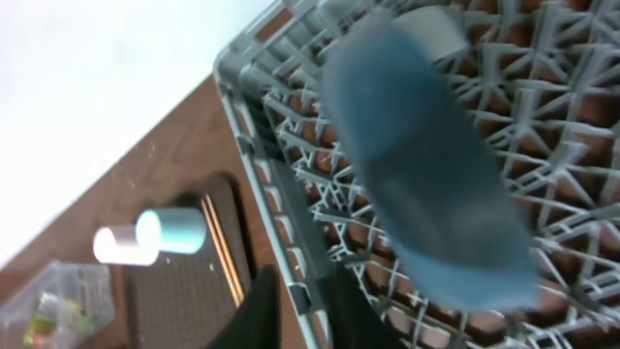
| the rack at (254,115) z distance from camera | 17.7 inches. |
| front-most of pixel (380,334), pixel (478,44) | Pixel (380,334). |
| pixel (343,173) camera range | 15.6 inches. |
| pixel (181,318) range from camera | 20.3 inches. |
